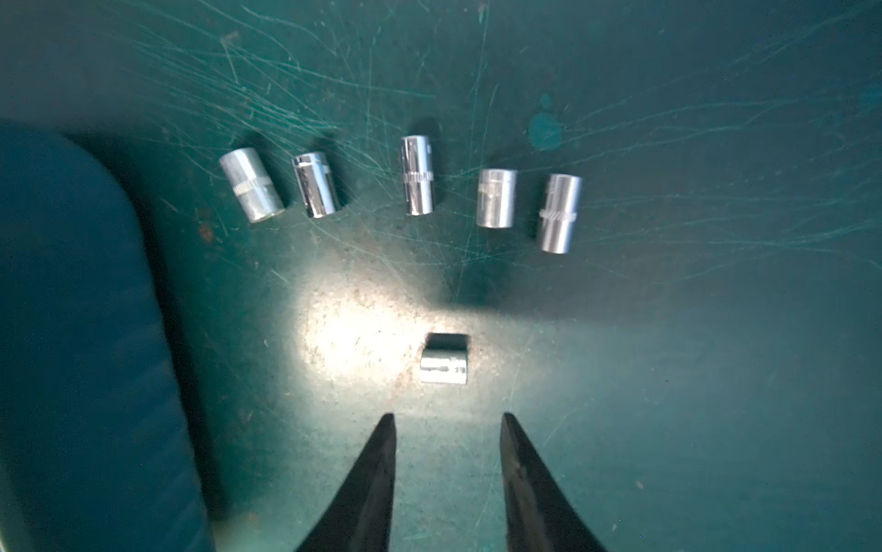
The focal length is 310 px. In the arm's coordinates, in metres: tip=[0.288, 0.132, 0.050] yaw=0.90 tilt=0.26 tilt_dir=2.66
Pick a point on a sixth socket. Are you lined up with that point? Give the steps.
Sixth socket: pixel (443, 365)
Spot straight below the gripper: (444, 386)
Error right in the picture ≈ -0.001 m
Error up in the picture ≈ 0.008 m
Picture right, in the arm's axes = (cos(yaw), sin(yaw)) = (cos(0.90), sin(0.90)) = (0.622, 0.783)
Picture up, in the arm's axes = (-sin(yaw), cos(yaw)) = (-0.783, 0.622)
Move = error right * picture right + error up * picture up = -0.001 * (0.622, 0.783) + 0.008 * (-0.783, 0.622) = (-0.007, 0.004) m
Target = tip + move = (0.288, 0.132) + (-0.007, 0.004) = (0.281, 0.136) m
Length of the move = sqrt((-0.007)^2 + 0.004^2) = 0.008 m
Lined up (within 0.02 m)? 0.008 < 0.02, so yes
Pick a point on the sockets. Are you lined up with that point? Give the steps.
Sockets: pixel (418, 174)
Spot straight below the gripper: (444, 386)
Error right in the picture ≈ -0.010 m
Error up in the picture ≈ 0.077 m
Picture right, in the arm's axes = (cos(yaw), sin(yaw)) = (cos(0.90), sin(0.90)) = (0.622, 0.783)
Picture up, in the arm's axes = (-sin(yaw), cos(yaw)) = (-0.783, 0.622)
Move = error right * picture right + error up * picture up = -0.010 * (0.622, 0.783) + 0.077 * (-0.783, 0.622) = (-0.067, 0.040) m
Target = tip + move = (0.288, 0.132) + (-0.067, 0.040) = (0.221, 0.172) m
Length of the move = sqrt((-0.067)^2 + 0.040^2) = 0.078 m
Lined up (within 0.02 m)? 0.078 >= 0.02, so no
